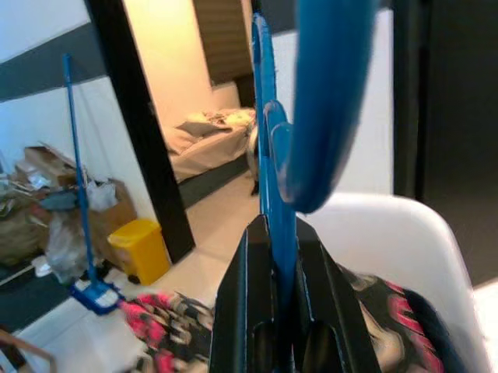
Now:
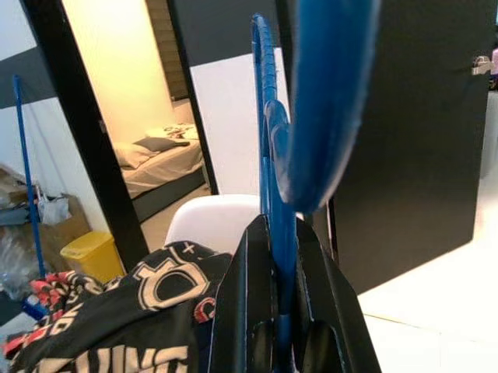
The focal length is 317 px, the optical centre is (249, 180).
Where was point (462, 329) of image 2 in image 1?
out of view
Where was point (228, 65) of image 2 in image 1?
hidden
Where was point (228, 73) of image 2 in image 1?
hidden
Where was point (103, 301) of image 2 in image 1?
hidden
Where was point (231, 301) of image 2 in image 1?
on the gripper
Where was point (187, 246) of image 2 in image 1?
hidden
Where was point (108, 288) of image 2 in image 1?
hidden
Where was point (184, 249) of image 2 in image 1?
hidden
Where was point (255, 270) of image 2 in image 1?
on the gripper
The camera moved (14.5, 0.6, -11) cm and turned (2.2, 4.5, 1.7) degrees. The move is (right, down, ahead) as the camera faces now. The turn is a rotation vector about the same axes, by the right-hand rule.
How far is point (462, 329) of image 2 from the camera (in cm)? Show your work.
In image 1: out of view, so can't triangulate
Estimated depth: about 109.0 cm
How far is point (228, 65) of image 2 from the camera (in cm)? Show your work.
In image 1: hidden, so can't triangulate
Estimated depth: about 93.7 cm
